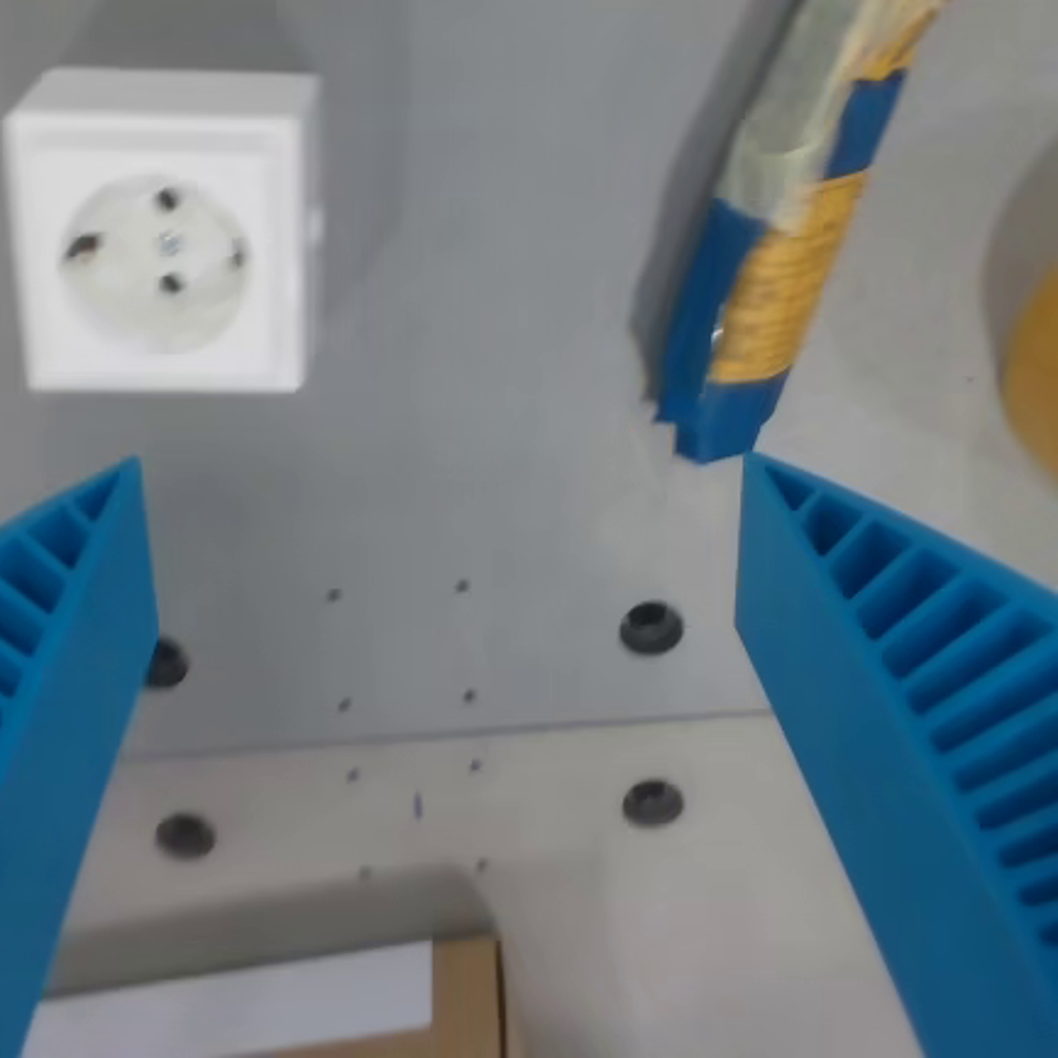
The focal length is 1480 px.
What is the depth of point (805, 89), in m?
0.32
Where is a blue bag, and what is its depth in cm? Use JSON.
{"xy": [783, 206], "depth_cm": 32.8}
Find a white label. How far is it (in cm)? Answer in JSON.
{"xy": [287, 998], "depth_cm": 45.2}
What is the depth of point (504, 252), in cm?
37.0
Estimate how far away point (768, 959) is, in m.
0.47
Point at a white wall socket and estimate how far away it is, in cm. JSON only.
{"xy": [167, 262], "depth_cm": 33.6}
